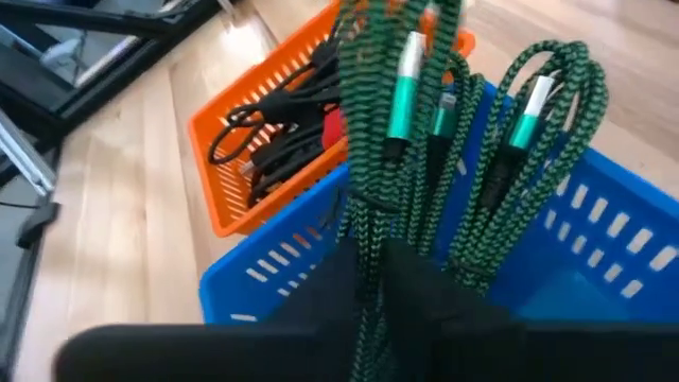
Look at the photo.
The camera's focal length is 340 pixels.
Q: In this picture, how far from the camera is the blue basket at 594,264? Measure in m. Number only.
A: 0.131
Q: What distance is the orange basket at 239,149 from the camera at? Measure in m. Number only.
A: 0.212
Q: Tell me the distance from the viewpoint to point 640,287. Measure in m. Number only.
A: 0.115
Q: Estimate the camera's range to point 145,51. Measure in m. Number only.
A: 0.466
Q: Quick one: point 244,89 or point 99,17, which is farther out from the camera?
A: point 99,17
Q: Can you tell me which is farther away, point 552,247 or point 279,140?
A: point 279,140
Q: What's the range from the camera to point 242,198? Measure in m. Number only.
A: 0.205
